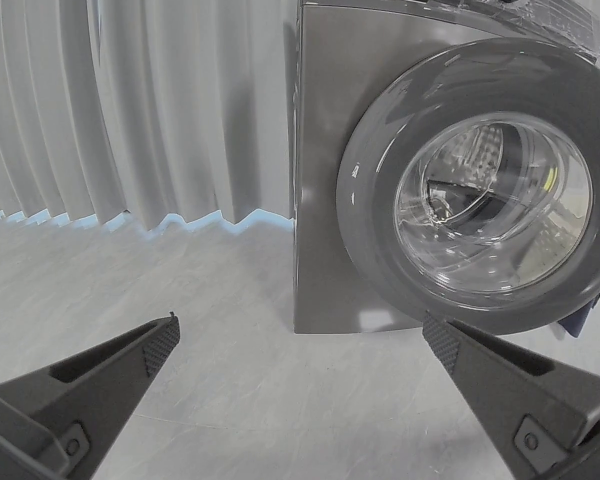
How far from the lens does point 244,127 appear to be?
33.13 inches

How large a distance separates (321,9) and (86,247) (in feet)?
3.878

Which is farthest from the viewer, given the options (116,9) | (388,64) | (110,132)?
(110,132)

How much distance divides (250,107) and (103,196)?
750mm

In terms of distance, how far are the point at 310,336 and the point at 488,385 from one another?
26.72 inches

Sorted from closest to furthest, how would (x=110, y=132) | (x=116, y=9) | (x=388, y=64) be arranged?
(x=388, y=64), (x=116, y=9), (x=110, y=132)

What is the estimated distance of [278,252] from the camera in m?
0.965

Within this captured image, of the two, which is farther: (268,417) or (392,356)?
(392,356)

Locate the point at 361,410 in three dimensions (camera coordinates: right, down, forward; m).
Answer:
(0.140, 0.397, 0.551)

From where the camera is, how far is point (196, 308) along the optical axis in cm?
75.5

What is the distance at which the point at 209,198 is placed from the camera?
1.041m

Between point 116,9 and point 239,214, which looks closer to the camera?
point 116,9

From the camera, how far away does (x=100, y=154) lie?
0.857 metres

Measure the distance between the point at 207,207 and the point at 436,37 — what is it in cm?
99.9

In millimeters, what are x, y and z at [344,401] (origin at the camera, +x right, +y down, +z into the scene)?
(102, 380, 569)

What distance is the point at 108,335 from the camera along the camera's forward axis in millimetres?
642

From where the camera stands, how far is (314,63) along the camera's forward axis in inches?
11.45

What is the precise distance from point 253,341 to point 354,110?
2.010 feet

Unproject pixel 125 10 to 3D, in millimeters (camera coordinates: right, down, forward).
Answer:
(-585, -724, 534)

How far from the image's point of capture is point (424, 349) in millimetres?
663

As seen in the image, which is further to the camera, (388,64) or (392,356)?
(392,356)

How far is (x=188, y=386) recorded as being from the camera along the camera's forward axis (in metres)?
0.572

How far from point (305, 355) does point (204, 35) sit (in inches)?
38.32
